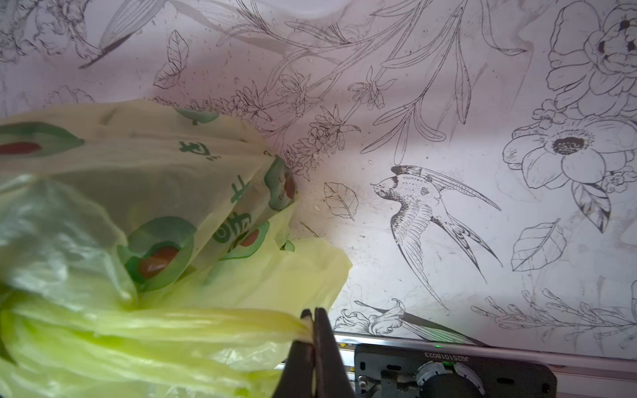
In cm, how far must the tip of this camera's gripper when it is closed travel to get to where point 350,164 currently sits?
17.7

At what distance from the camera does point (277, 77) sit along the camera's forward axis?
247mm

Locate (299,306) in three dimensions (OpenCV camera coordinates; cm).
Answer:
(-1.1, 8.2, 17.7)

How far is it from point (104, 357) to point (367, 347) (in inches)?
10.17

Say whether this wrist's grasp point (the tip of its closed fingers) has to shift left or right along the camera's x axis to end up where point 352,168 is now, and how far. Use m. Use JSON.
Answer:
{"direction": "right", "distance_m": 0.043}

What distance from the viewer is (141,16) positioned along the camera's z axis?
26.9cm

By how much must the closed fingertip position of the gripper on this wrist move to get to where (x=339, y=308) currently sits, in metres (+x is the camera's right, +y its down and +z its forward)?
(0.032, 0.079, 0.179)

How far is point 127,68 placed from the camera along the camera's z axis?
0.284 metres

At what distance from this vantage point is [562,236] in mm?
215

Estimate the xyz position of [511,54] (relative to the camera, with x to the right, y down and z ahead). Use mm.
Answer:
(180, -118, 202)

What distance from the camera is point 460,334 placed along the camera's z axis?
24.8cm

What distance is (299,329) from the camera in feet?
0.265

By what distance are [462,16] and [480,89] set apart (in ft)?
0.209

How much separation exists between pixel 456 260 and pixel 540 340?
11.3cm

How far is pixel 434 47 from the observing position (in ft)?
0.699

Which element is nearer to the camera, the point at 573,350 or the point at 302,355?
the point at 302,355

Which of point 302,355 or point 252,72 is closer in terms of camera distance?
point 302,355

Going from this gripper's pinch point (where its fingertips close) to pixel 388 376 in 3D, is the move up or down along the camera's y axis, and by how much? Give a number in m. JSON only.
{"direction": "down", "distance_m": 0.151}

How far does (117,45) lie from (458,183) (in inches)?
16.95

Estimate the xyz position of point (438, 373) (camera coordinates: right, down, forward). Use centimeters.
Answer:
(13.4, 17.7, 23.8)

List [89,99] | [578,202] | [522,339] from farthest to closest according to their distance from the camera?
[89,99] > [522,339] > [578,202]

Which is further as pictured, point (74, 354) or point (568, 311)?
point (568, 311)

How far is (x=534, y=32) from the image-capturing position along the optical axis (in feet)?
0.643

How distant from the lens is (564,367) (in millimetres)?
232

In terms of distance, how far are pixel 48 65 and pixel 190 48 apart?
0.742 ft

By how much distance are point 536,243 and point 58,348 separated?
0.345m

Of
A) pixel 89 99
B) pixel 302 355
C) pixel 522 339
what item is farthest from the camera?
pixel 89 99
